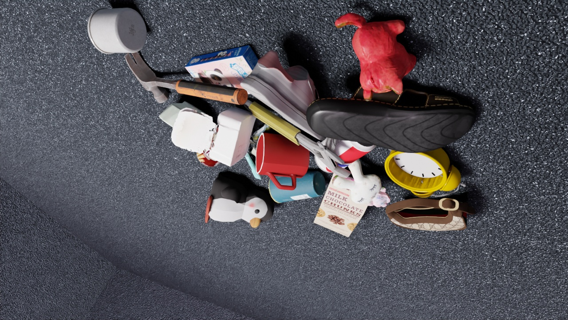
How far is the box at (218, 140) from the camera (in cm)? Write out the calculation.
Endpoints: (171, 137), (250, 137)
Physical size ≈ 16.5 cm
Apparent size = 250 − 171 = 79 px
Focal length ≈ 410 px
Depth = focal length × physical size / apparent size = 410 × 16.5 / 79 = 85.6 cm
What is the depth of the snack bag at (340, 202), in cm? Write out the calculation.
Endpoints: (336, 176), (316, 224)
Physical size ≈ 12.0 cm
Apparent size = √((336 − 316)² + (224 − 176)²) = 52 px
Depth = focal length × physical size / apparent size = 410 × 12.0 / 52 = 94.6 cm
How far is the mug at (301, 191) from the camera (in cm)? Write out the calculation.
Endpoints: (268, 191), (325, 183)
Physical size ≈ 13.9 cm
Apparent size = √((325 − 268)² + (191 − 183)²) = 58 px
Depth = focal length × physical size / apparent size = 410 × 13.9 / 58 = 98.3 cm
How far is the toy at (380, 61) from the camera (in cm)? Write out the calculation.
Endpoints: (351, 12), (382, 93)
Physical size ≈ 12.1 cm
Apparent size = √((382 − 351)² + (93 − 12)²) = 87 px
Depth = focal length × physical size / apparent size = 410 × 12.1 / 87 = 57.0 cm
